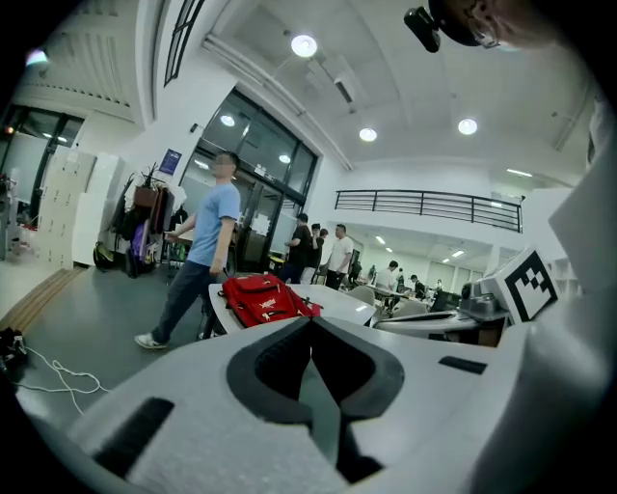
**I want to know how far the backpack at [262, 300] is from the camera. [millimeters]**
639 mm

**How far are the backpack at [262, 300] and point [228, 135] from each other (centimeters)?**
389.3 cm

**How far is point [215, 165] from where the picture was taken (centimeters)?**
95.3 cm

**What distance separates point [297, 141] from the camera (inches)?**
165.1 in

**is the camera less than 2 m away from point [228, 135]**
nope

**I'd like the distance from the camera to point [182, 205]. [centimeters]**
208.2 cm

